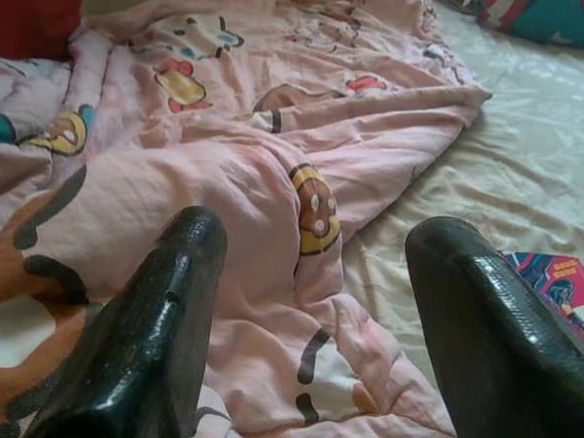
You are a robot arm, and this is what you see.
what is distance between pixel (316, 209) and pixel (545, 235)
I need it in centimetres. Reply in plain English.
It's about 30 centimeters.
More than 110 centimeters between the camera and pixel (545, 235)?
no
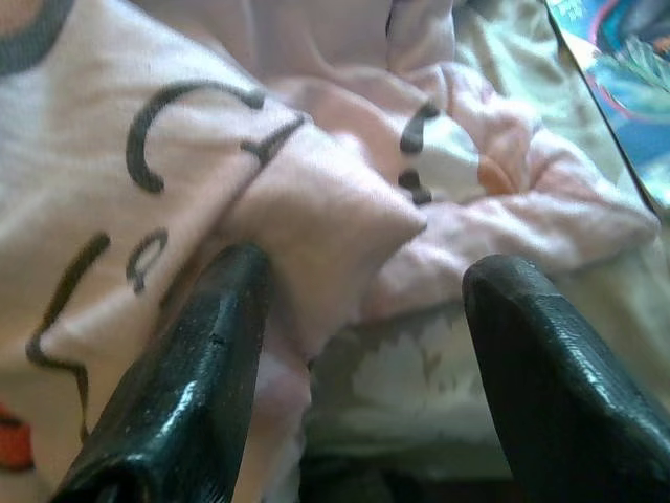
what is distance between pixel (520, 213) and pixel (95, 55)
I need it in centimetres. Reply in plain English.
It's about 17 centimeters.
More than 10 centimeters between the camera and pixel (340, 467)?
yes
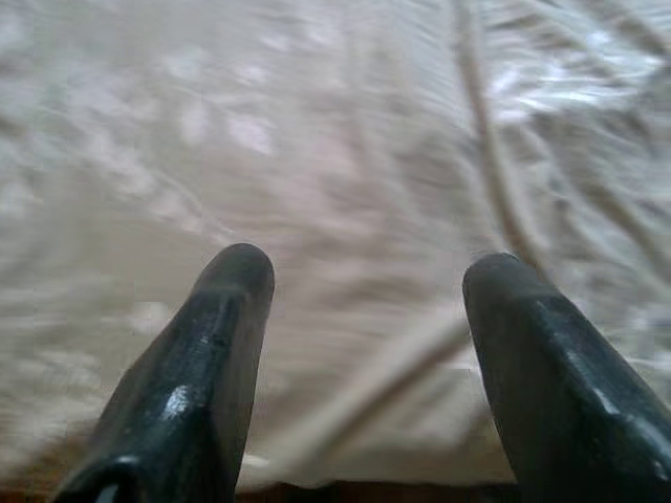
what is distance between pixel (636, 210) and pixel (60, 177)
I need it in centimetres. Reply in plain English.
It's about 43 centimeters.
More than 12 centimeters between the camera and pixel (342, 467)?
yes
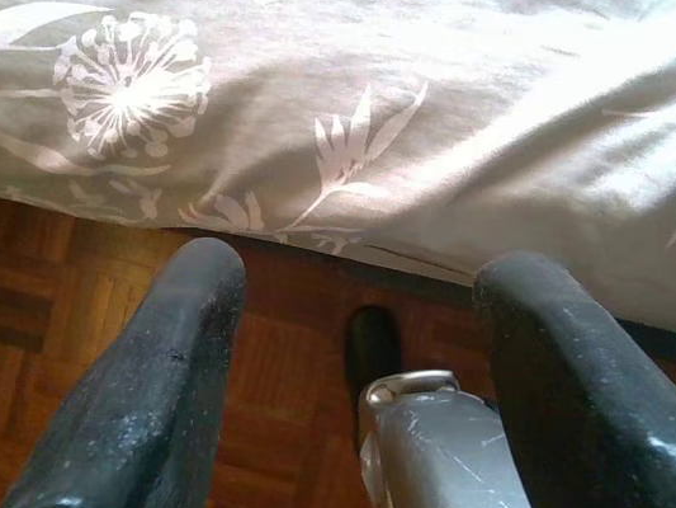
what is distance between pixel (94, 381) and pixel (426, 193)
I need it in centimetres. Reply in plain English.
It's about 22 centimeters.
More than 60 centimeters between the camera and pixel (510, 244)?
no
